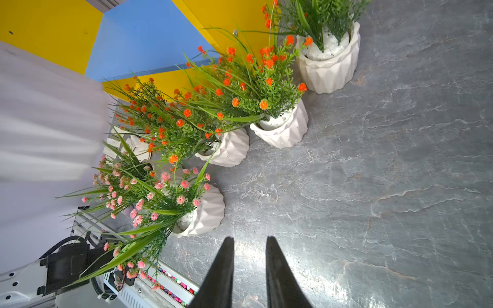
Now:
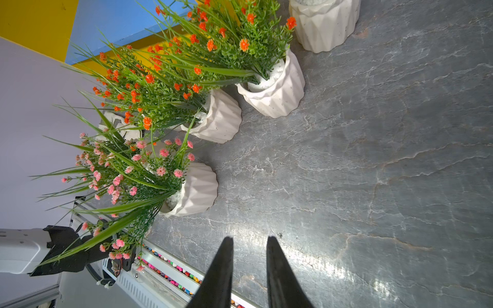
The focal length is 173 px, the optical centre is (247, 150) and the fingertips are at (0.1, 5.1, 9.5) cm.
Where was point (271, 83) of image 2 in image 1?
[280, 121]
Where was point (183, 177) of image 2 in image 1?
[198, 205]
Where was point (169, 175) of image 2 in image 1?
[187, 203]
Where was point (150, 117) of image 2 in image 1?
[176, 154]
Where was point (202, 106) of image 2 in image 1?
[216, 137]
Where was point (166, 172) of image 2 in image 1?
[186, 201]
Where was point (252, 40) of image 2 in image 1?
[269, 97]
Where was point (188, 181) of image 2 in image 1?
[200, 205]
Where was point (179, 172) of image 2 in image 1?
[197, 202]
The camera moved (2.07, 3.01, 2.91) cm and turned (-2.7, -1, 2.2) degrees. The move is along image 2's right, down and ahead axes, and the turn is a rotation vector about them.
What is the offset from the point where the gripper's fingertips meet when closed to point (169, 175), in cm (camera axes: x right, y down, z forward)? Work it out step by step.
Same point in image 1: (187, 203)
Lens distortion: small
With the camera's turn undone = (187, 203) rotated by (2.7, 1, -2.2) degrees = (193, 196)
Parallax in x = 193 - 169 = 24 px
Pixels from centre = 193 - 247 = -54 px
Depth = (focal length * move right - pixels from centre * move ahead) / parallax = (173 * 2.07 - (-54) * 2.91) / 24 = (358.11 - (-157.14)) / 24 = 515.25 / 24 = 21.5 cm
Right of the camera = (x - centre x) * depth / focal length = (169 - 247) * 21.5 / 173 = -9.7 cm
Down from the camera = (y - centre y) * depth / focal length = (175 - 150) * 21.5 / 173 = 3.1 cm
From the fingertips = (right, down, depth) - fingertips = (-9.7, 3.1, 21.5) - (0.1, 5.1, 9.5) = (-9.8, -2.0, 12.0) cm
Would closing now pinch that exact spot? no
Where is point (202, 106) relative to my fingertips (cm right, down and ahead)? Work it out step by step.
Same point in image 1: (216, 137)
Lens distortion: small, but non-square pixels can throw off triangulation
Estimated depth: about 27.1 cm
Right of the camera: about -7.0 cm
Down from the camera: about -6.4 cm
From the fingertips = (right, down, depth) - fingertips = (-7.0, -6.4, 27.1) - (0.1, 5.1, 9.5) = (-7.1, -11.5, 17.6) cm
Would closing now pinch that exact spot? no
